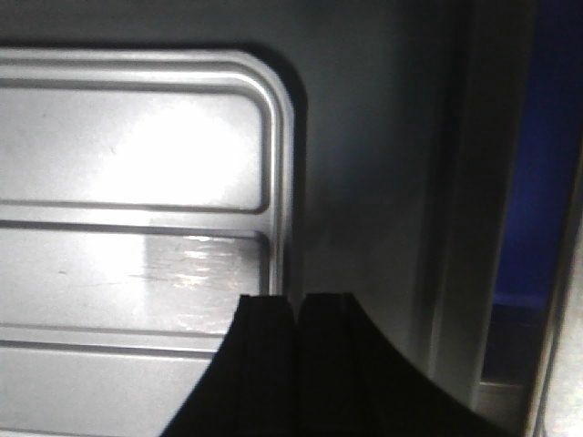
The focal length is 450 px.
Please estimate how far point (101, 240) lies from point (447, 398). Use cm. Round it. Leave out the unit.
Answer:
12
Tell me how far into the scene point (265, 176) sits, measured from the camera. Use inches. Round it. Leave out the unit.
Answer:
6
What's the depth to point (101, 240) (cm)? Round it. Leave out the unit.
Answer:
16
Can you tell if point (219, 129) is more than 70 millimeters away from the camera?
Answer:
Yes
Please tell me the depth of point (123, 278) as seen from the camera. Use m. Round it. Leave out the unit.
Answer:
0.16
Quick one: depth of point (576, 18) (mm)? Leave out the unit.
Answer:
129
